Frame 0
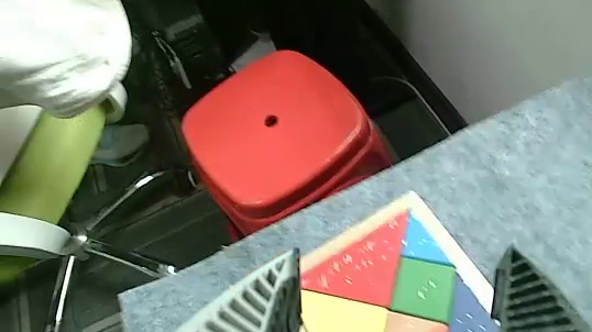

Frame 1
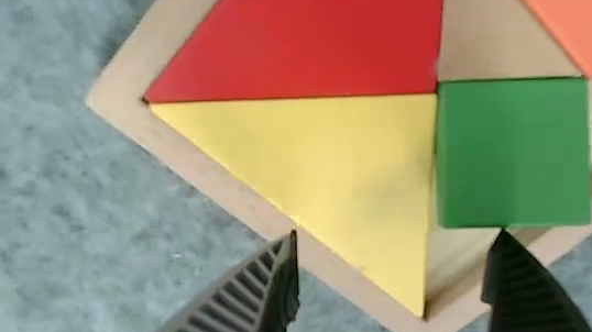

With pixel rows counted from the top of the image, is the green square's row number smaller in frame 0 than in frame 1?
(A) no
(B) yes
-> A
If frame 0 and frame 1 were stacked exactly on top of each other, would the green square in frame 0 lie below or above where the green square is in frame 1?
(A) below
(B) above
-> A
